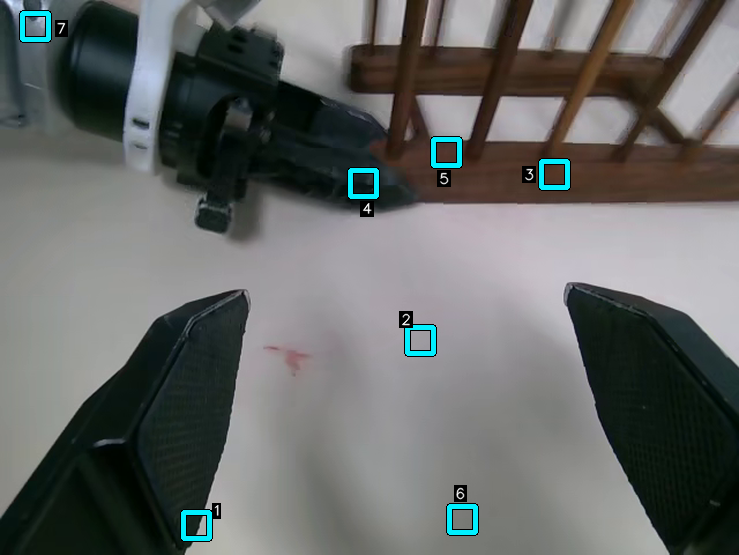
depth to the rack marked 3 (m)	0.212
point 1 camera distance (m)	0.072
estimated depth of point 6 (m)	0.131
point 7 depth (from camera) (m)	0.140
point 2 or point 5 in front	point 2
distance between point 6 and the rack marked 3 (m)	0.156
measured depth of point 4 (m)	0.190
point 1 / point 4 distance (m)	0.144
